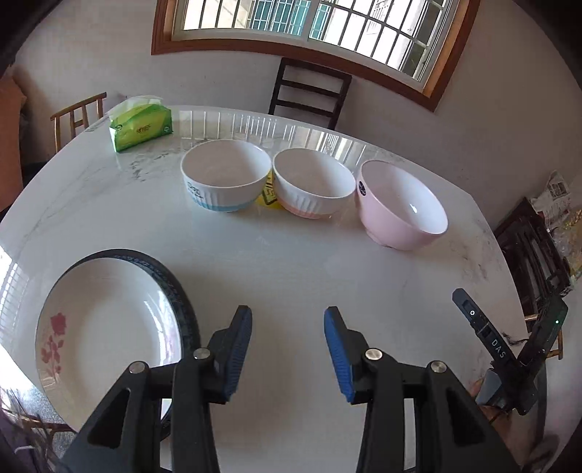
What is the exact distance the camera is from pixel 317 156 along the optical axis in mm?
310

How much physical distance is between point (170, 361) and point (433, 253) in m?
0.40

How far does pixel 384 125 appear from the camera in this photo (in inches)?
38.06

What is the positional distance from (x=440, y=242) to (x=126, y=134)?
2.094 ft

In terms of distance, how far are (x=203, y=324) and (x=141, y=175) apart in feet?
0.88

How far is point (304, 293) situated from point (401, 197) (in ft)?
0.74

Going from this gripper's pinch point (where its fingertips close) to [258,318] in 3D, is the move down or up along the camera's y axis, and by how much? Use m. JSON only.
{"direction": "down", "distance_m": 0.031}

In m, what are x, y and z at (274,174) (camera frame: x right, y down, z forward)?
(-0.015, -0.091, 0.254)

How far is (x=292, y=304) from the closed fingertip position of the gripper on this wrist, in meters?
0.10

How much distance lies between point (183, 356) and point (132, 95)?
1406 mm

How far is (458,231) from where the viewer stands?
0.41m

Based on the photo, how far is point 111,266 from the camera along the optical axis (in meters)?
0.16

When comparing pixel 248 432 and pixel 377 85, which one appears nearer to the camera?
pixel 248 432

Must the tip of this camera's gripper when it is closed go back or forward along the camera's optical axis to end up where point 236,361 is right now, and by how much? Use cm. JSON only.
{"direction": "back", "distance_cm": 4.9}

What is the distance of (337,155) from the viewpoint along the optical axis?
446mm

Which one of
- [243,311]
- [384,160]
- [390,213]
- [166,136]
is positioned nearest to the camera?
[243,311]

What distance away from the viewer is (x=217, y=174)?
0.29 meters

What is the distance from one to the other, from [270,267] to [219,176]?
0.512 feet

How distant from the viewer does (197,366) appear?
0.07 m

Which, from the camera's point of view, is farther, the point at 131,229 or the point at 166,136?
the point at 166,136

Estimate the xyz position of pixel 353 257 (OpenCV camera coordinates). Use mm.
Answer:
(87, 7, 283)

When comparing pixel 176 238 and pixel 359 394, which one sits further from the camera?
pixel 176 238

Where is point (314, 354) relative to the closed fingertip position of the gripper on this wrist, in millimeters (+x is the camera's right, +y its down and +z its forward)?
(26, 65, 70)

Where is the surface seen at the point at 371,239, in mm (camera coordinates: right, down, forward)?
(125, -18, 312)

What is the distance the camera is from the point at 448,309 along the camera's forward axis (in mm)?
267

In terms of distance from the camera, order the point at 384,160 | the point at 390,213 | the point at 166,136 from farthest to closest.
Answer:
the point at 384,160
the point at 166,136
the point at 390,213

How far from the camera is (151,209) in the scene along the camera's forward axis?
25.8 centimetres
